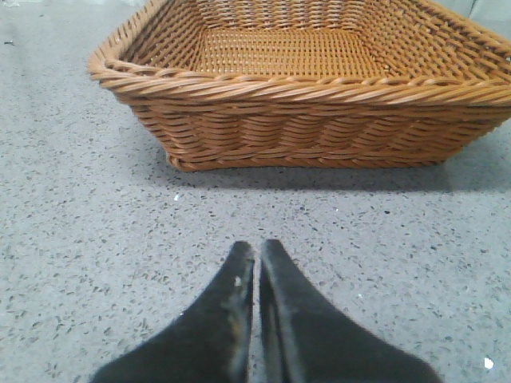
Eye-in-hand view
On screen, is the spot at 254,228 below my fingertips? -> No
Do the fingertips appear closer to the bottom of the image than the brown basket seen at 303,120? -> Yes
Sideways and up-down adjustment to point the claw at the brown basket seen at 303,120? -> Right 2.5 centimeters and up 2.9 centimeters
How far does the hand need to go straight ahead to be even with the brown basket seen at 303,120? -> 9.5 centimeters
